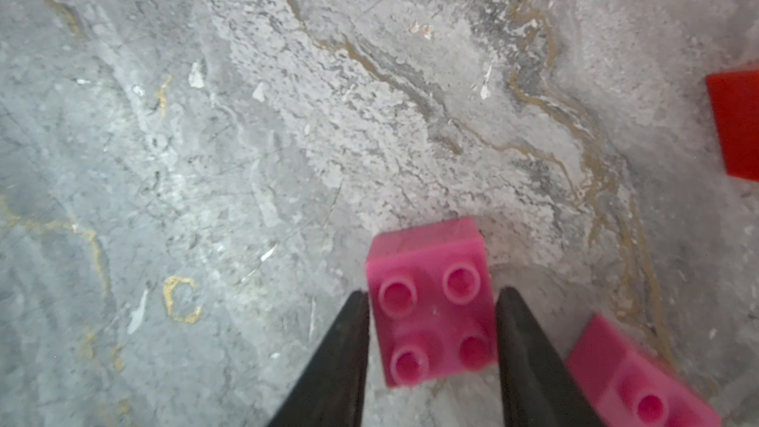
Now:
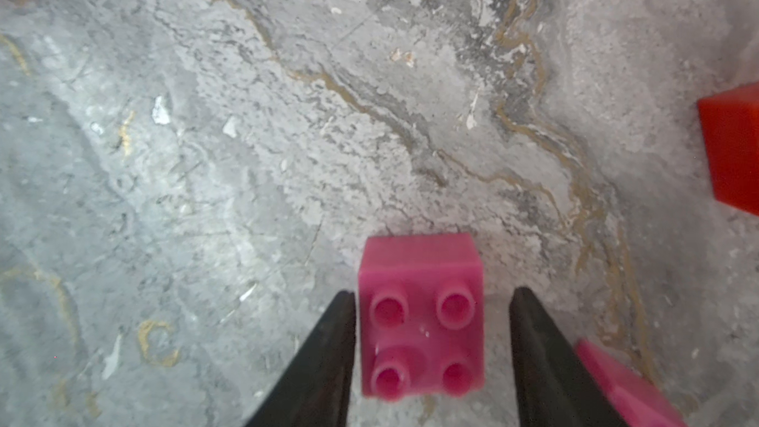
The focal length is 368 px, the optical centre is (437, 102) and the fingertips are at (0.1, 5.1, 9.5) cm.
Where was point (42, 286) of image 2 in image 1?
[78, 239]
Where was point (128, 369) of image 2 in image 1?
[152, 324]
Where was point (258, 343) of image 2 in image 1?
[276, 303]
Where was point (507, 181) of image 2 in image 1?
[519, 151]
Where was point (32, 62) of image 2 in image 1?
[84, 29]
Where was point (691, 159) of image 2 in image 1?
[702, 134]
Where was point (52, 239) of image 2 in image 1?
[90, 194]
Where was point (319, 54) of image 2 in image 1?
[343, 26]
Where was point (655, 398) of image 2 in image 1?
[672, 379]
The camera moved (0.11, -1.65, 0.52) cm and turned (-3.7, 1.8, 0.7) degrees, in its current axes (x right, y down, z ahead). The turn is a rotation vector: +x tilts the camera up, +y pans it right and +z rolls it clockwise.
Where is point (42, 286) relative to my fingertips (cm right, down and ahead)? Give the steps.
Same point in image 1: (78, 239)
Lens distortion: small
With the camera's turn undone = (78, 239) rotated by (3.7, -1.8, -0.7) degrees = (65, 221)
Shift in y = 221 - 286 = -65 px
Pixels from centre = 221 - 102 = 119 px
Depth = (focal length * move down - pixels from centre * move ahead) / shift = (368 * (-1.65) - 119 * 0.52) / (-65) = (-607.2 - 61.88) / (-65) = -669.08 / (-65) = 10.3 cm
Right of the camera: about -11.1 cm
Down from the camera: about 4.9 cm
From the fingertips = (right, down, depth) - fingertips = (-11.1, 4.9, 10.3) - (0.1, 5.1, 9.5) = (-11.2, -0.2, 0.8) cm
Between the fingers? no
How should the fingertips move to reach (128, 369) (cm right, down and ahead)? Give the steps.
Same point in image 1: (152, 324)
Lens distortion: small
With the camera's turn undone = (152, 324) rotated by (3.7, -1.8, -0.7) degrees = (147, 301)
Shift in y = 301 - 369 = -68 px
Pixels from centre = 301 - 102 = 199 px
Depth = (focal length * move down - pixels from centre * move ahead) / shift = (368 * (-1.65) - 199 * 0.52) / (-68) = (-607.2 - 103.48) / (-68) = -710.68 / (-68) = 10.5 cm
Right of the camera: about -8.8 cm
Down from the camera: about 7.2 cm
From the fingertips = (right, down, depth) - fingertips = (-8.8, 7.2, 10.5) - (0.1, 5.1, 9.5) = (-8.9, 2.1, 1.0) cm
Between the fingers? no
